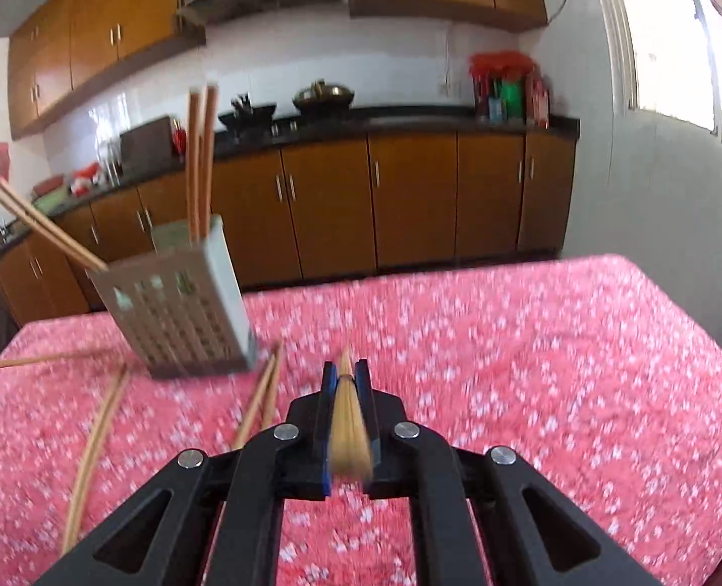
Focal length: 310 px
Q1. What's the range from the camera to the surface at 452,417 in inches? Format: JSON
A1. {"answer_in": 9.0}

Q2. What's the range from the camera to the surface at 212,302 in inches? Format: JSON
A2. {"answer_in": 9.3}

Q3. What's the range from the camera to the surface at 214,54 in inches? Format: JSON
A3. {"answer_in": 51.3}

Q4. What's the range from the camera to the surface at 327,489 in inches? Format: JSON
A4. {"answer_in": 2.4}

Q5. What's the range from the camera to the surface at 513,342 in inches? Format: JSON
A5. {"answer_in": 11.6}

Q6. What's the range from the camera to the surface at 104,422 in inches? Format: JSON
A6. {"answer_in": 8.6}

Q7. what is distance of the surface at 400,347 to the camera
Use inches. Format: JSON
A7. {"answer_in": 12.0}

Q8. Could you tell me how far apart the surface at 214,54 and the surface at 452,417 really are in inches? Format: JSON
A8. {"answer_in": 82.6}

